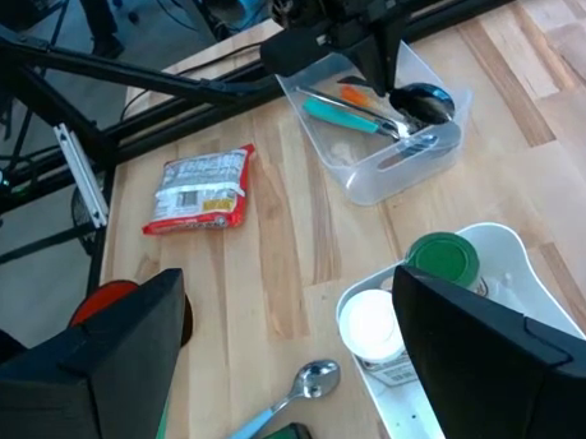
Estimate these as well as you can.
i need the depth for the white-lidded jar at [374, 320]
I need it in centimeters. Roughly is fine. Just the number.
27
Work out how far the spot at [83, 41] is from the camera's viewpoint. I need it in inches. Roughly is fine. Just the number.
107
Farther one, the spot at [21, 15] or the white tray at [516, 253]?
spot at [21, 15]
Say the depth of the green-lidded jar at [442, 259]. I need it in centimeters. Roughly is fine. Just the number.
27
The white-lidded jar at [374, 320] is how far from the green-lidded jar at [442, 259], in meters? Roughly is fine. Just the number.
0.06
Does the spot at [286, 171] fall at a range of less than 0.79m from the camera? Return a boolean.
true
